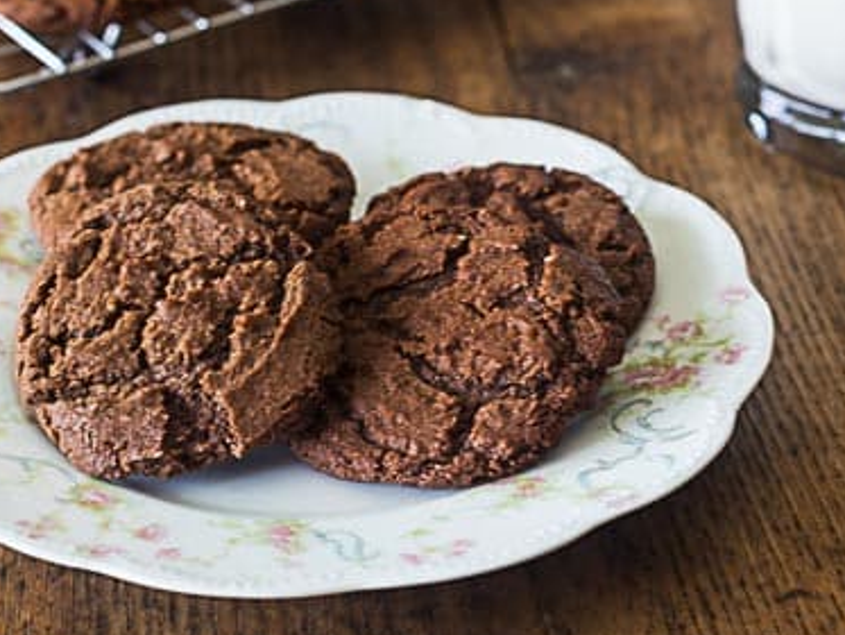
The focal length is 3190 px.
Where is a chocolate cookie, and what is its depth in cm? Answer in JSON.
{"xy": [458, 348], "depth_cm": 70.7}
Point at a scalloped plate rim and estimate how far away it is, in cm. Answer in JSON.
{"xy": [350, 574], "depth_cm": 66.6}
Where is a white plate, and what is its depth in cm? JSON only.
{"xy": [275, 495], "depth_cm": 70.5}
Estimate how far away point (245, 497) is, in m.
0.705
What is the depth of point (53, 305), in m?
0.718
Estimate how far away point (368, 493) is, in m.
0.702
